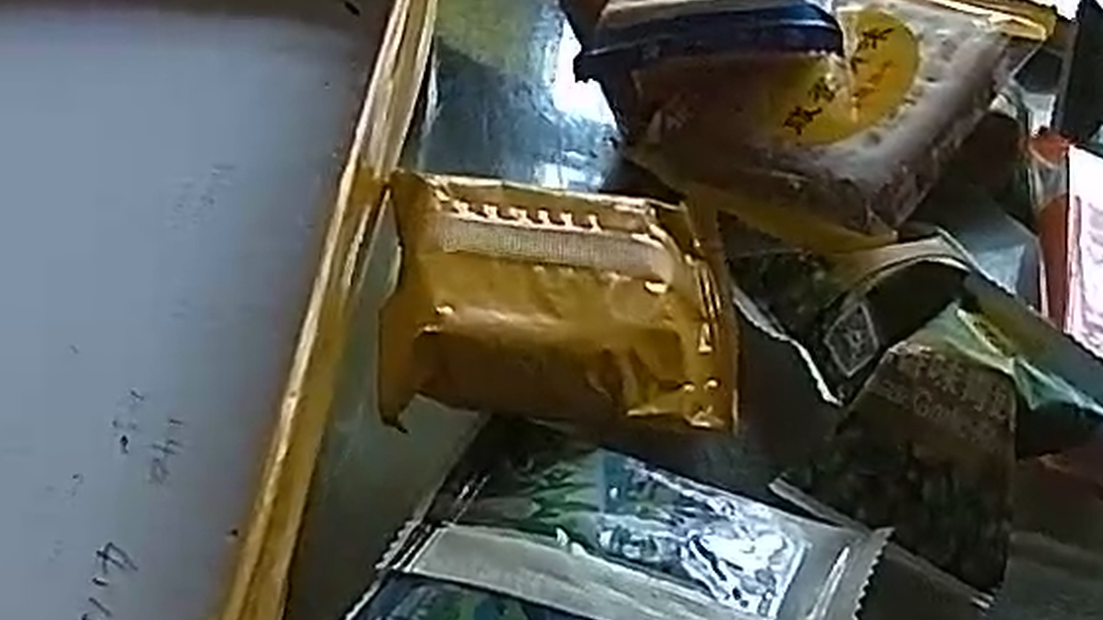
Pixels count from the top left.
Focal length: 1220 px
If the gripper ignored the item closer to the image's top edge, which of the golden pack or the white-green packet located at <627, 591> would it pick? the white-green packet
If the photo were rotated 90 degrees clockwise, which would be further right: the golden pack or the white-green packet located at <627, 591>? the golden pack
